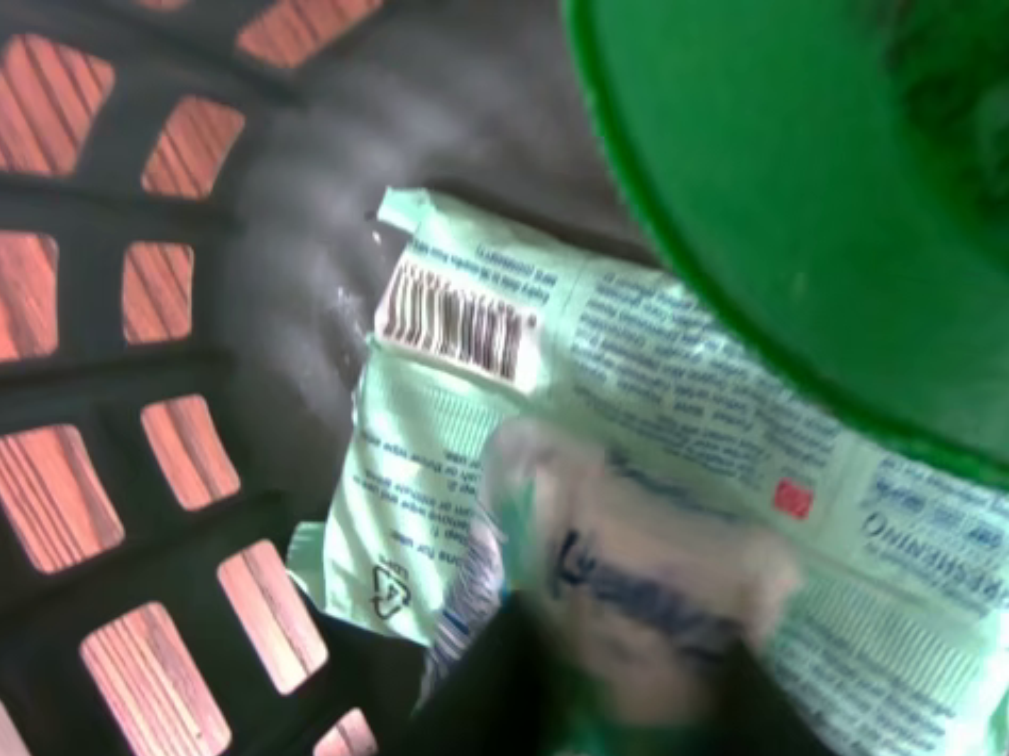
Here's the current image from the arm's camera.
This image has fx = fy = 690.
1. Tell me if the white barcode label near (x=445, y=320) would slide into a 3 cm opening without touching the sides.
yep
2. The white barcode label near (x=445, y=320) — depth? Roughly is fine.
0.11 m
